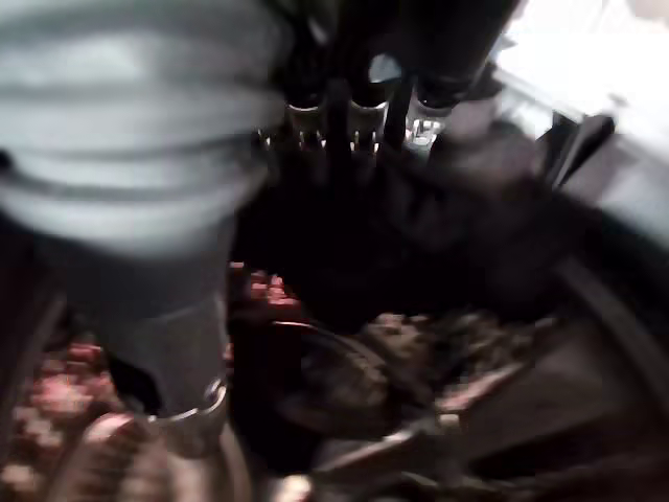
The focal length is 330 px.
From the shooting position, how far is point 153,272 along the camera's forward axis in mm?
66

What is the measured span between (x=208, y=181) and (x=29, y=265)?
0.107 meters

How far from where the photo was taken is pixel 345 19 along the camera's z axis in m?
0.069

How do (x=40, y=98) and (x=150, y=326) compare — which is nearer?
(x=40, y=98)

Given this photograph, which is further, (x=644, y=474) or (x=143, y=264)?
(x=644, y=474)

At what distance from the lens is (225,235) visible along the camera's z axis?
0.082 m

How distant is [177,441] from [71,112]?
0.096 meters

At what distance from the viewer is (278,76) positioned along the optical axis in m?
0.063

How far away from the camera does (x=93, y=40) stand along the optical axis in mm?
41

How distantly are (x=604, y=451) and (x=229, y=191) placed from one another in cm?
23.2

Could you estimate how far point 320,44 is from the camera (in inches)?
2.56

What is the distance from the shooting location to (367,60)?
7.6cm

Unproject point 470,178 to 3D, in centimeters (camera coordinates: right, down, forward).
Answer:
(7.4, -4.3, 16.1)

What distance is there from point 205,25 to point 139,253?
0.039m

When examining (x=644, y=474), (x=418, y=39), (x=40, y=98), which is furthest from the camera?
(x=644, y=474)

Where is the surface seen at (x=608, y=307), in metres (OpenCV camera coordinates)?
(0.158, 0.022, 0.180)

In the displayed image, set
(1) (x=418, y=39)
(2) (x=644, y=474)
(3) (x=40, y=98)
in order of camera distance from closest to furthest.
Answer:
(3) (x=40, y=98), (1) (x=418, y=39), (2) (x=644, y=474)

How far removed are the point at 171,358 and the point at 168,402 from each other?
0.68 inches

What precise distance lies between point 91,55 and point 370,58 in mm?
56

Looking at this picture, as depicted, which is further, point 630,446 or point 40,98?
point 630,446

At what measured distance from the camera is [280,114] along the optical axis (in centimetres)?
6.3

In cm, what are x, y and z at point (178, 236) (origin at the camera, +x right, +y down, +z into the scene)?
(-2.7, -0.6, 6.3)

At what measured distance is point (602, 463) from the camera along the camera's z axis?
174 mm
